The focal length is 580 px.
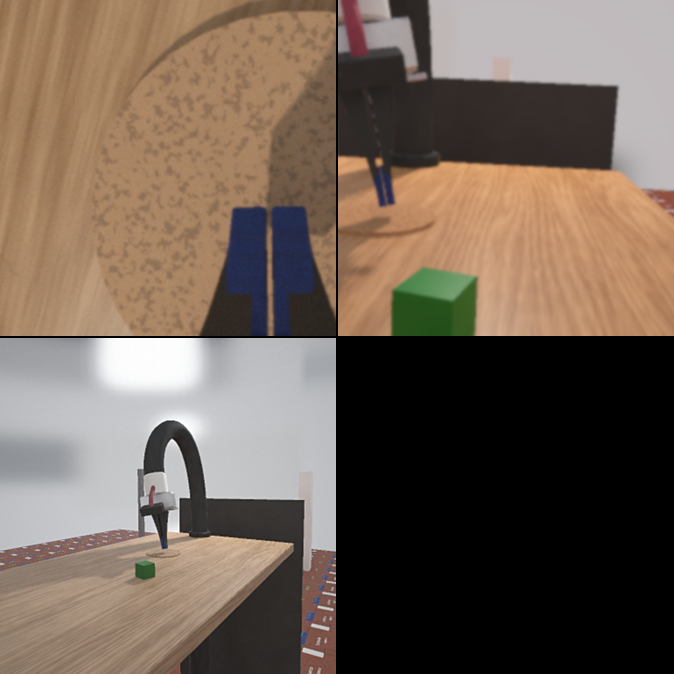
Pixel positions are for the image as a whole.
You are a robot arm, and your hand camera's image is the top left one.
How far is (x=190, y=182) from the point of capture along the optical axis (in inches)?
5.38

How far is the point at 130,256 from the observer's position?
148mm

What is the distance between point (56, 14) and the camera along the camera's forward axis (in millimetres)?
141

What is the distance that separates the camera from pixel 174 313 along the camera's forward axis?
14.8 centimetres

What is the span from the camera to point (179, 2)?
0.426ft

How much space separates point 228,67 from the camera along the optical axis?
0.413ft

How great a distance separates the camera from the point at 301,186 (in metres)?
0.128
